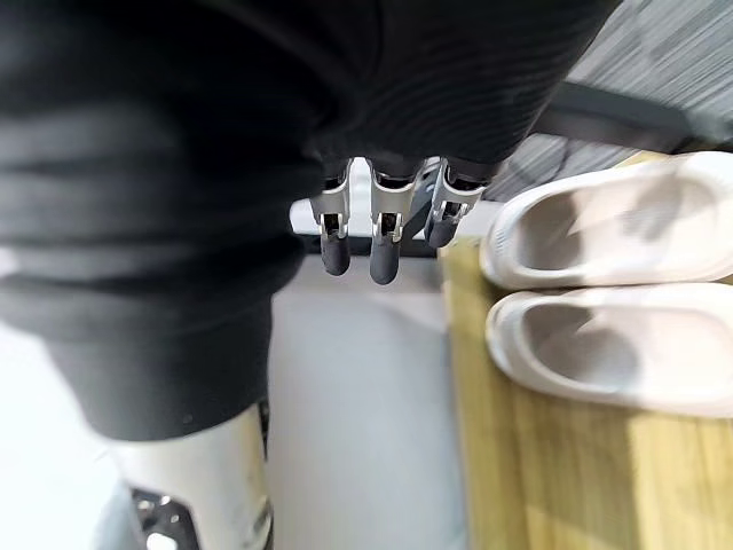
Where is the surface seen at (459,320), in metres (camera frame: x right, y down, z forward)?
(0.127, 0.037, 0.422)

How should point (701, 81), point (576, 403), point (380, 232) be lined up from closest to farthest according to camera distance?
point (380, 232) → point (576, 403) → point (701, 81)

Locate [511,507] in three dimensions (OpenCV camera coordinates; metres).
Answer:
(0.176, 0.247, 0.390)

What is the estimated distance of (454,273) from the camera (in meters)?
0.429

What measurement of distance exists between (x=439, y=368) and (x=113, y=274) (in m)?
0.427

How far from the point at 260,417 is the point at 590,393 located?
0.983 ft

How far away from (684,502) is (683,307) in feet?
0.456

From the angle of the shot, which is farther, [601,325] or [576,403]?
[576,403]

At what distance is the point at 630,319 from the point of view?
9.39 inches

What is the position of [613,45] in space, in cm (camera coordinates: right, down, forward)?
(52.4, -50.1, 68.7)

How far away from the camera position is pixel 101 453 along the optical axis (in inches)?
14.06

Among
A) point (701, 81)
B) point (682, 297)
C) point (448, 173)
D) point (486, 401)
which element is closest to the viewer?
point (448, 173)

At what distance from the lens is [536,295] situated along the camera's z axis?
0.308 m

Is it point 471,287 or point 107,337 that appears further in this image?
point 471,287

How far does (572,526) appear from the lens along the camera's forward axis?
0.318 m

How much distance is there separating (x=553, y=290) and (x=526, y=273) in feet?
0.089

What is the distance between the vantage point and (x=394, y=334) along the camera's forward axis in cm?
42.6

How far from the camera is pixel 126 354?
45 millimetres

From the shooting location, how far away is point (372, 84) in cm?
5.6

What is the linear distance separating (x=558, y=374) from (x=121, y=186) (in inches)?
13.21

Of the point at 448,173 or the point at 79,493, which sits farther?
the point at 79,493

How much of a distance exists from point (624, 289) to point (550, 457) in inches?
7.65

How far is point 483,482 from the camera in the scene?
401 millimetres
